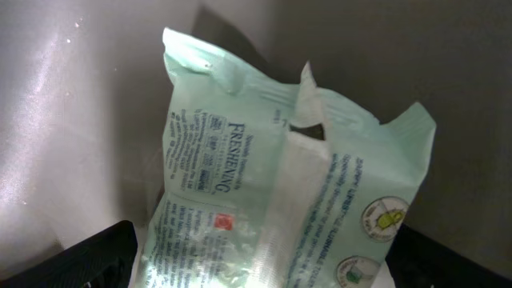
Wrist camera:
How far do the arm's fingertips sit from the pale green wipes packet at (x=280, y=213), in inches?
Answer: The gap is 1.0 in.
